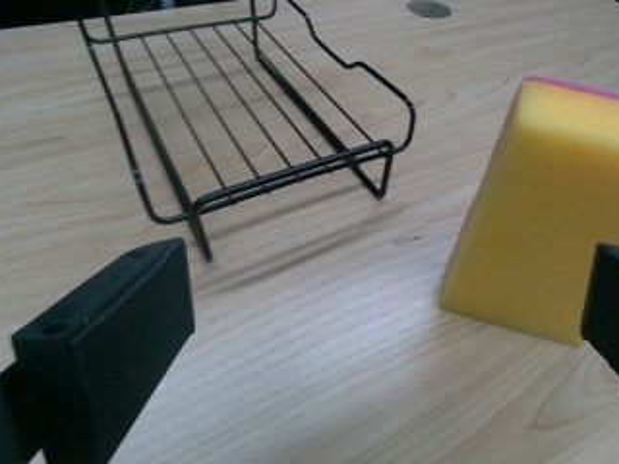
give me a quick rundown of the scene A black wire rack stands on a light wood-grain tabletop, with a yellow foam block with a pink edge on the right. Dark gripper fingers show at the left and right edges. There's also a round metallic disc set on the table near the top.
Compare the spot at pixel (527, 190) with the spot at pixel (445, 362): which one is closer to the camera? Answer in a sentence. Checking the spot at pixel (527, 190) against the spot at pixel (445, 362), the one with less depth is the spot at pixel (527, 190).
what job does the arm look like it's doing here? It looks like the gripper is being lined up to pick up the yellow sponge-like block.
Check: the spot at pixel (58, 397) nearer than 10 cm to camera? yes
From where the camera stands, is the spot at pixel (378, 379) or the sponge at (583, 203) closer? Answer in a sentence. Comparing the spot at pixel (378, 379) with the sponge at (583, 203), the nearer to the camera is the sponge at (583, 203).
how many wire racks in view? Just one.
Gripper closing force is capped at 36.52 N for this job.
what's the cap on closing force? The closing force is capped at 36.52 N.
